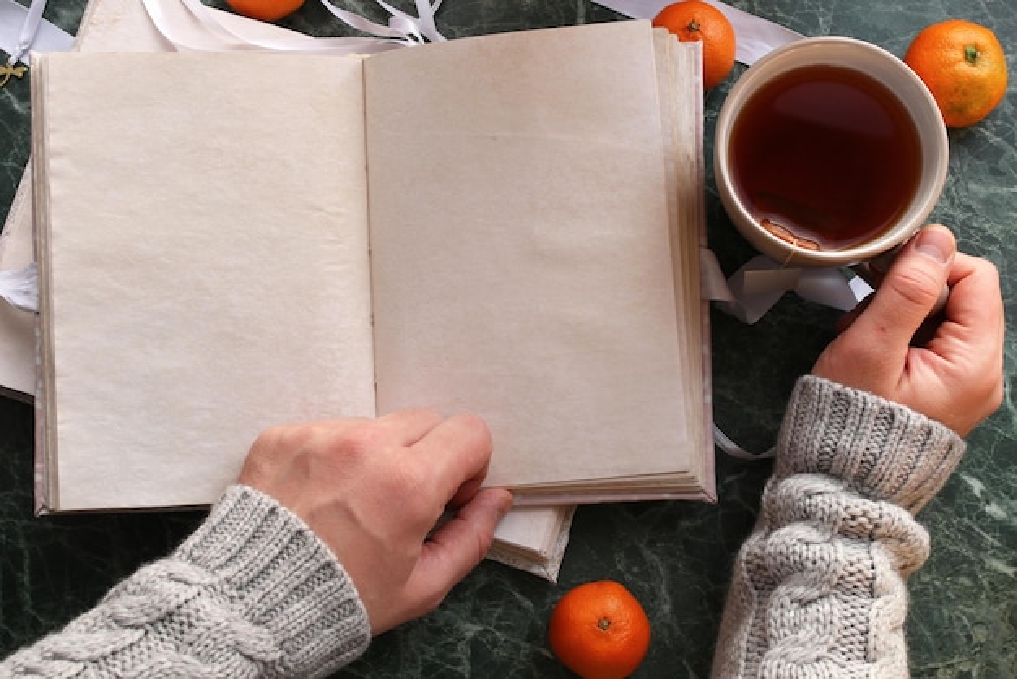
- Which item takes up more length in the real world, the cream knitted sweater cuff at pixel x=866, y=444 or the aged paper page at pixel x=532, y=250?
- The aged paper page.
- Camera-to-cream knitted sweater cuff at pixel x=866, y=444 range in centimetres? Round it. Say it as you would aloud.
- Sixty-eight centimetres.
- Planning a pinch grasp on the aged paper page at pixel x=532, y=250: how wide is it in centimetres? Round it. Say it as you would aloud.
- Thirteen centimetres.
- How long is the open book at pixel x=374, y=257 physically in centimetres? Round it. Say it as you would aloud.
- Twenty-nine centimetres.
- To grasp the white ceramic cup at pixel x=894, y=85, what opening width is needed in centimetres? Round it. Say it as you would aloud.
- Ten centimetres.
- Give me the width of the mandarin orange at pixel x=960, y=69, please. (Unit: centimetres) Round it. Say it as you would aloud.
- Five centimetres.
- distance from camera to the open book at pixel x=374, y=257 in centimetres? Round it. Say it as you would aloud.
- Seventy-three centimetres.
